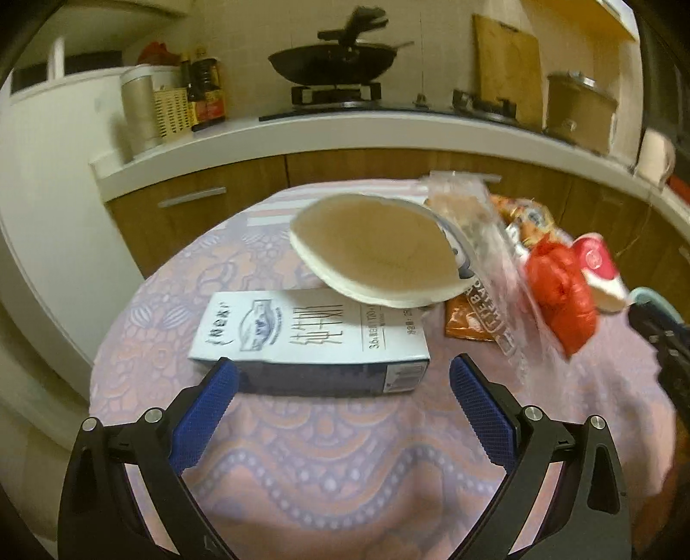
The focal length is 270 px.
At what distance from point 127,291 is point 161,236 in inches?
6.40

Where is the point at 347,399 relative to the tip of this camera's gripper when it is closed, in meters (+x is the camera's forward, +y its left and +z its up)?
(0.017, -0.002, -0.033)

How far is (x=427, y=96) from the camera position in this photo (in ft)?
2.420

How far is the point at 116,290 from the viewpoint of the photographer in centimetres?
40.9

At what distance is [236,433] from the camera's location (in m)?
0.131

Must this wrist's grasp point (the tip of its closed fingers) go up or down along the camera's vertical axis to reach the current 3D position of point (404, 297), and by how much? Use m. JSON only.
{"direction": "up", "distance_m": 0.029}

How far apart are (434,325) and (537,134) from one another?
1.729 feet

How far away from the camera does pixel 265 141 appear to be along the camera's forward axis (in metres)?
0.338

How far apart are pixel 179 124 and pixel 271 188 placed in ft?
1.327

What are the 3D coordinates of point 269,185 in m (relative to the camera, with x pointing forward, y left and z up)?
(0.397, 0.123, 0.164)

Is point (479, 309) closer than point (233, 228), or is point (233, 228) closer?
point (479, 309)

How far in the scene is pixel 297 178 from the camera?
398mm

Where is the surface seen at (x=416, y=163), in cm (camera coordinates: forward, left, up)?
(38.3, -11.5, 19.6)

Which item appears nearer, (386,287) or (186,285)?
(386,287)

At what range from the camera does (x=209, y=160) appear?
34.6cm

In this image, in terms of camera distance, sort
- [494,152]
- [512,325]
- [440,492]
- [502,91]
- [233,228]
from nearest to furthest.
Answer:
[440,492] → [512,325] → [233,228] → [494,152] → [502,91]

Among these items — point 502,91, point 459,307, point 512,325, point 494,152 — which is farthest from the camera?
point 502,91

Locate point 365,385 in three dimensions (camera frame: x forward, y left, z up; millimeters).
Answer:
(140, -11, -56)

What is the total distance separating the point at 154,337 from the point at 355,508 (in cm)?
19.7

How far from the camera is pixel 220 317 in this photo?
5.80 inches

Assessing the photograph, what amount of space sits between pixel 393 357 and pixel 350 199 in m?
0.090

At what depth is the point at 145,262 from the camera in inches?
18.70

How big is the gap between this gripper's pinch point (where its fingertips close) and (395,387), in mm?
40

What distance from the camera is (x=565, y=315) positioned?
0.437 feet

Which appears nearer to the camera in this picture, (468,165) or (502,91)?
(468,165)

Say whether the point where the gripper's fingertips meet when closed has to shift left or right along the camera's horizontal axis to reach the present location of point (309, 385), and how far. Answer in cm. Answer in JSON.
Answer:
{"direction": "left", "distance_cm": 1.9}

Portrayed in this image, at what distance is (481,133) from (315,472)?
47.0 cm
